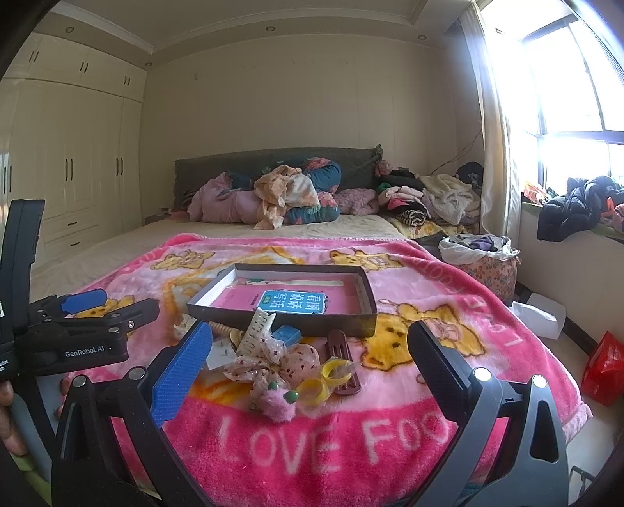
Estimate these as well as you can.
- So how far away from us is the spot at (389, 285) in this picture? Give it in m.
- Approximately 0.523 meters.
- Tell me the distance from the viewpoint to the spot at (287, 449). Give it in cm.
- Looks like 17.2 centimeters.
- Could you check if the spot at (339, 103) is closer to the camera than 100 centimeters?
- nope
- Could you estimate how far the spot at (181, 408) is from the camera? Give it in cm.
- The camera is 20.1 centimeters from the spot at (181, 408).
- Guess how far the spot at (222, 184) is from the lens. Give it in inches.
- The depth is 80.2 inches.
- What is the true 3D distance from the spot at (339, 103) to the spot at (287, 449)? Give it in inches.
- I get 106.1 inches.
